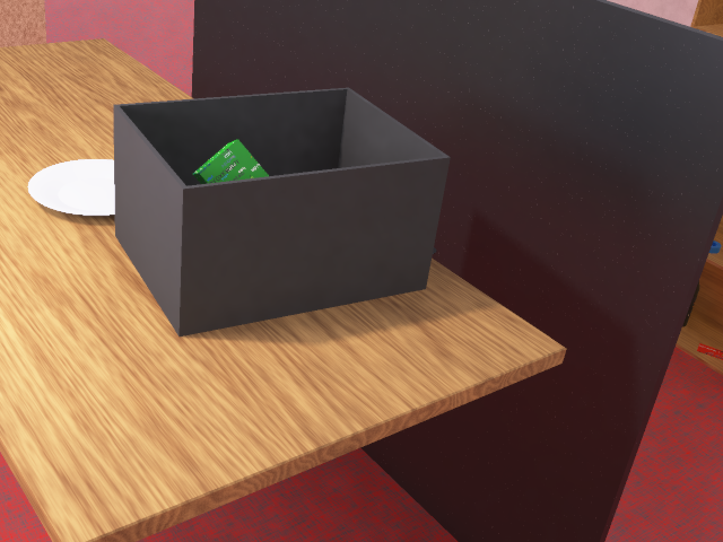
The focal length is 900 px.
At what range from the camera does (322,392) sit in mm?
1144

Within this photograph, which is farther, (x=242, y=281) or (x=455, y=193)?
(x=455, y=193)

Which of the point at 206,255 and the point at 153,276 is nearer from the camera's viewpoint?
the point at 206,255

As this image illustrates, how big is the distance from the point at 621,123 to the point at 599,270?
257mm

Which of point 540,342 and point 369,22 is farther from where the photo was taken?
point 369,22

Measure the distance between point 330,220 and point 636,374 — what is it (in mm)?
651

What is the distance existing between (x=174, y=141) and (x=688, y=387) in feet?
6.25

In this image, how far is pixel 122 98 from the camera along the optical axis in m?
1.96

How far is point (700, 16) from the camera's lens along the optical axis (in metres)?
2.62

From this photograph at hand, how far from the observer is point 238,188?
44.82 inches

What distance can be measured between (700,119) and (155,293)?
840mm

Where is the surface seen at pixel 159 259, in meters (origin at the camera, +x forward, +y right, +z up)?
(1.229, -0.277, 0.016)

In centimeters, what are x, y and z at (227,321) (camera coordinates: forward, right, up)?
(123.5, -18.4, -6.9)

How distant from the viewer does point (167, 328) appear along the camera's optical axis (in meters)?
1.22

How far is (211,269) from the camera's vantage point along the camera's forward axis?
1179 mm

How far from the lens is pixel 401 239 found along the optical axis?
4.341ft

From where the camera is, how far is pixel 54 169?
61.70 inches
